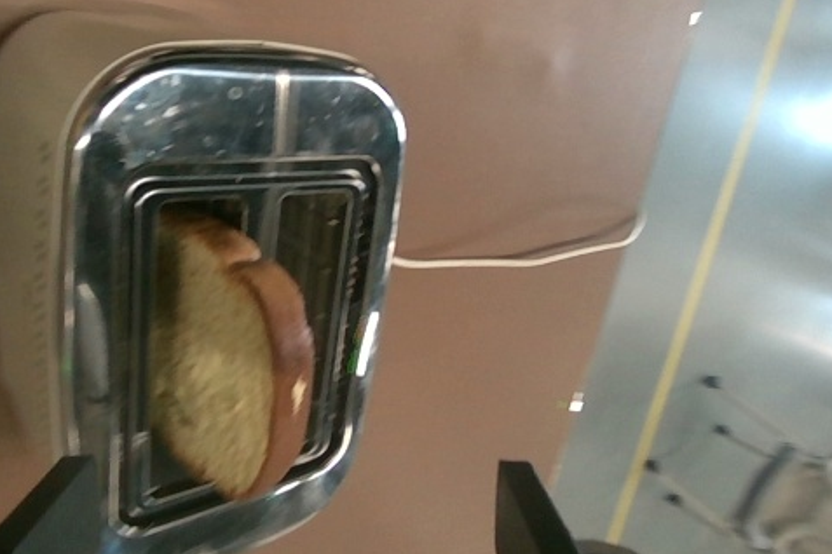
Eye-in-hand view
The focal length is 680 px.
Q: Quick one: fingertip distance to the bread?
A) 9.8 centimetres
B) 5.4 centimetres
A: A) 9.8 centimetres
